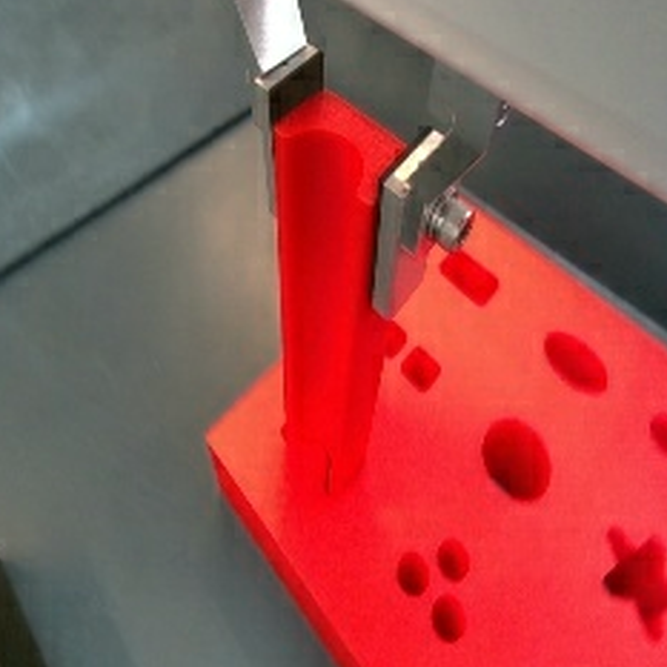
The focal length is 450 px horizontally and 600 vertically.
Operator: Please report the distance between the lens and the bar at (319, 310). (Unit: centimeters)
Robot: Around 14.8 cm.
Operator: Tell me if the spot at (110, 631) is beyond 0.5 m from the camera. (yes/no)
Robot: No.
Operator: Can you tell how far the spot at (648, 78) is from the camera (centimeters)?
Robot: Around 6.4 cm.
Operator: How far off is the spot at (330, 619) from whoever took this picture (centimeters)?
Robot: Around 19.3 cm.
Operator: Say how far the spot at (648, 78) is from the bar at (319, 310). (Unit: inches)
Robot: Around 3.9 in.
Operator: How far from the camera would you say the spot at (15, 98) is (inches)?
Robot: Around 13.9 in.
